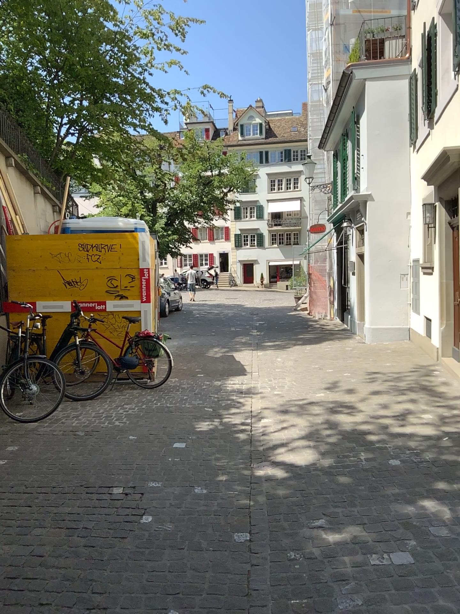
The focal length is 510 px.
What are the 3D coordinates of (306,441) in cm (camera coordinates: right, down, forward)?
(67, 120, 455)

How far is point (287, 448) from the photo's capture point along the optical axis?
14.5 ft

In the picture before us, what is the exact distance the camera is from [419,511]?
3162 millimetres

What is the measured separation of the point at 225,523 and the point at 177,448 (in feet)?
4.50

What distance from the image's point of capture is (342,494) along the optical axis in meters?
3.47

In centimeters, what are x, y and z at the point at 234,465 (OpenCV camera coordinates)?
(3, 128, 412)

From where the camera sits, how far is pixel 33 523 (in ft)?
10.5

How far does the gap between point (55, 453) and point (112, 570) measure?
1.89 meters

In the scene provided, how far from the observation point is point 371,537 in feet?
9.50

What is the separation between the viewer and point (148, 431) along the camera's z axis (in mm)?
4918

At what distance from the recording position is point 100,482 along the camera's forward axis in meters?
3.80

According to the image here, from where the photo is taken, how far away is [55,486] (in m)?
3.71

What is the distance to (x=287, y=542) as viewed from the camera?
9.63ft

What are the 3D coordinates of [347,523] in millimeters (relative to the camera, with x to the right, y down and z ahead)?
(698, 1304, 3080)
